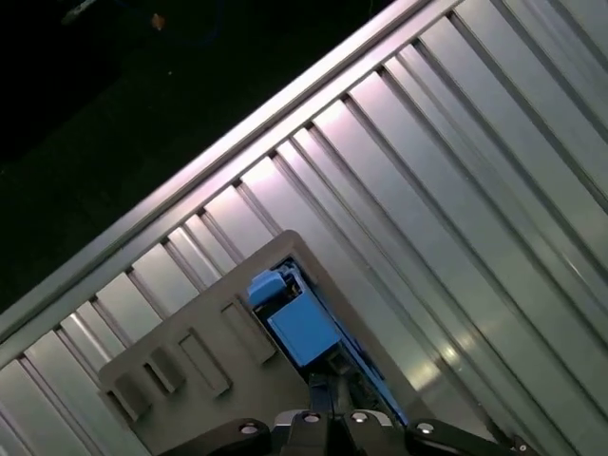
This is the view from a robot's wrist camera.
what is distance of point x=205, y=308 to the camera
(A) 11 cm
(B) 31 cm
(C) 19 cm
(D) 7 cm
B
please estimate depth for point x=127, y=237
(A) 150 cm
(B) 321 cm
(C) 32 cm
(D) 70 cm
C
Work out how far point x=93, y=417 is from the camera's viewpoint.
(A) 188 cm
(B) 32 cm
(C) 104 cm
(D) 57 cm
B
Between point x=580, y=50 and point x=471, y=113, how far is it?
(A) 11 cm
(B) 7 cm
A
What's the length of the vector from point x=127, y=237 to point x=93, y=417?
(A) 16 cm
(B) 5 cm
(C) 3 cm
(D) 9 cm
A
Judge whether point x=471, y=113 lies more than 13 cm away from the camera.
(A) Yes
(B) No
A
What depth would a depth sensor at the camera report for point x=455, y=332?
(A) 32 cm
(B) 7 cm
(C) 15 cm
A
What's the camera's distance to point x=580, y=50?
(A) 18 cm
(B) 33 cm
B
